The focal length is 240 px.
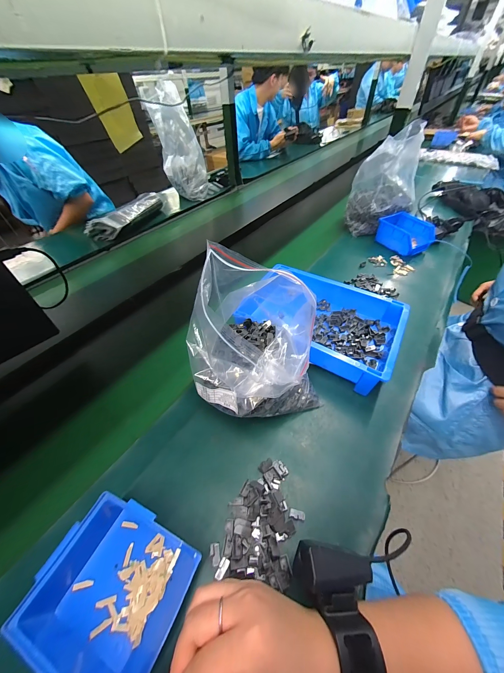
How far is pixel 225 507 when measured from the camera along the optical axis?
1.070ft

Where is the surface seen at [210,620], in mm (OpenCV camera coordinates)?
(-31, 210, 181)

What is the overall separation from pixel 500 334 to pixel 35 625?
84.2cm

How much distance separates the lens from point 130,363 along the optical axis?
65.7cm

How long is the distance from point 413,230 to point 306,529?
0.85 meters

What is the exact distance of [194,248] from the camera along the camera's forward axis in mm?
1222

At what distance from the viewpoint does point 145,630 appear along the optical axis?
255 mm

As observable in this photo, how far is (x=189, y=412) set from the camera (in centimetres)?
42.1

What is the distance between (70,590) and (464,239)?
125.1 centimetres

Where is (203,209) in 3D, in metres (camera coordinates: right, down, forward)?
(-0.238, -0.621, 1.189)

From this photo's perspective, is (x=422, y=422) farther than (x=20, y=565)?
Yes

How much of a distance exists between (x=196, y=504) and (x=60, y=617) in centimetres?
16.5

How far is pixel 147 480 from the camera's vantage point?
35.5cm

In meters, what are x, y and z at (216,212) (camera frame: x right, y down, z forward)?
(-0.184, -0.637, 1.256)

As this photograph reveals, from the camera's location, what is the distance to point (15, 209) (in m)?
1.07

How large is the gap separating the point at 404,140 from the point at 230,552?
1075mm

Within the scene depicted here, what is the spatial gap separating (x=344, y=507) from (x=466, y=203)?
3.929 ft

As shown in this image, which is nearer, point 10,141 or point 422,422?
point 422,422

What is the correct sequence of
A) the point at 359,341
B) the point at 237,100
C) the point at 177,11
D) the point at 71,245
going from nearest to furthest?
1. the point at 177,11
2. the point at 359,341
3. the point at 71,245
4. the point at 237,100

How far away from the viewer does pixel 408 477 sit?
3.251 feet

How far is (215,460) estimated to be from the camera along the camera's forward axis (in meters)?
0.37

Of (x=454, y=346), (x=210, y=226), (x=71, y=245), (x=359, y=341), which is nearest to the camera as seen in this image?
(x=359, y=341)

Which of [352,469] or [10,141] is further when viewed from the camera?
[10,141]
